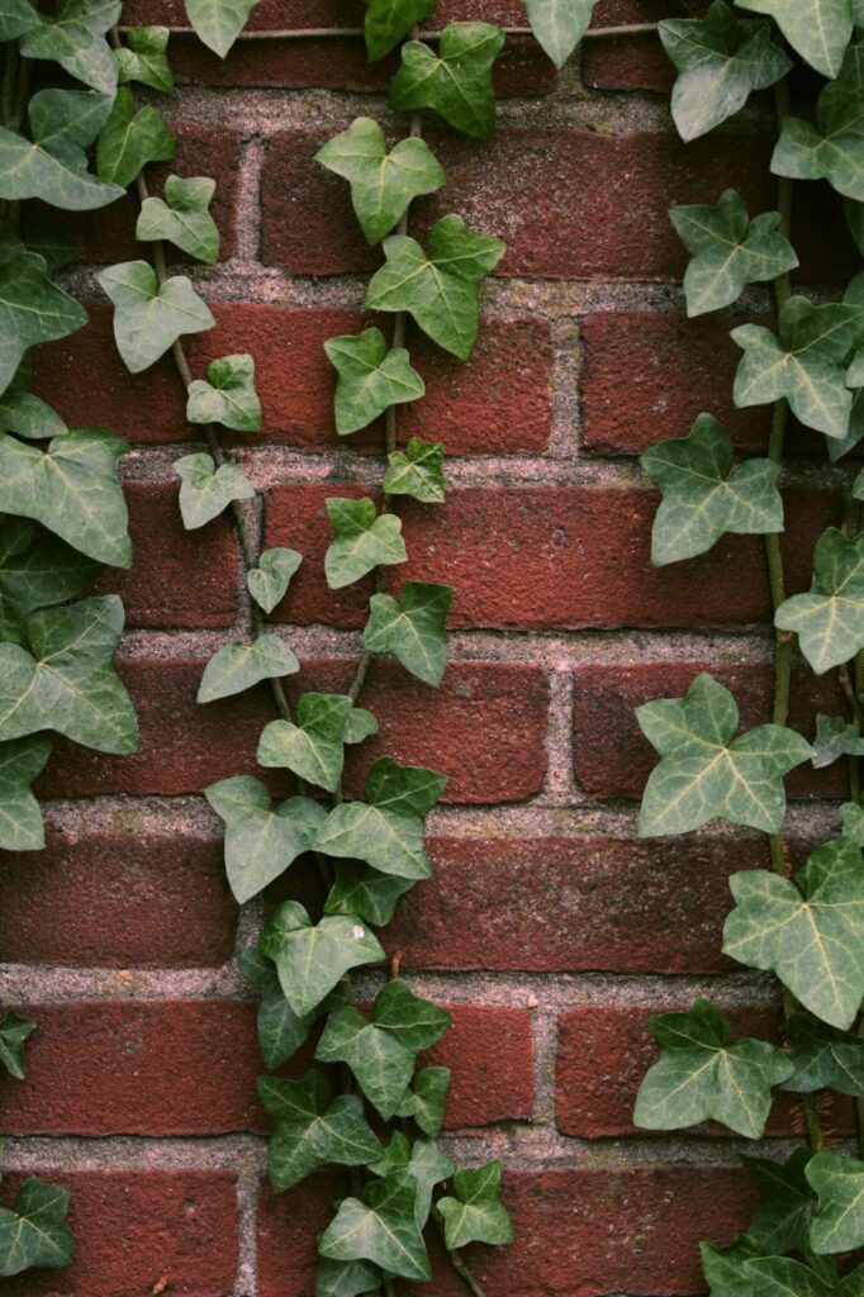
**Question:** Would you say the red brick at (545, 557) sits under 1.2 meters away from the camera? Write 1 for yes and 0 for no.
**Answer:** 1

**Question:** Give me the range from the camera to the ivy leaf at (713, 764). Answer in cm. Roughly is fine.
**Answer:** about 74 centimeters

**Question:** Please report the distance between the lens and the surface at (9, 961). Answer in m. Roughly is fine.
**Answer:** about 0.77 meters

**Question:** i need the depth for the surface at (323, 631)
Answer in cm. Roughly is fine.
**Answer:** about 77 centimeters

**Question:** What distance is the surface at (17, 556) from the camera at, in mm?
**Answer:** about 747 millimeters

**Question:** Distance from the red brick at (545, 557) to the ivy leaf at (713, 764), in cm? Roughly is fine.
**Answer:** about 10 centimeters

